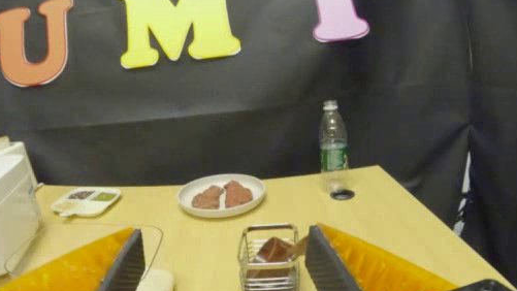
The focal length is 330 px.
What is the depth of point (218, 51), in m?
0.937
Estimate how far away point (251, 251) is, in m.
0.409
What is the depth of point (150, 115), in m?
0.962
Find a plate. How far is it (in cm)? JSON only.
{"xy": [248, 181], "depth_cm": 80.6}
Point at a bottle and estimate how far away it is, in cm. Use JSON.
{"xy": [330, 124], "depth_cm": 69.3}
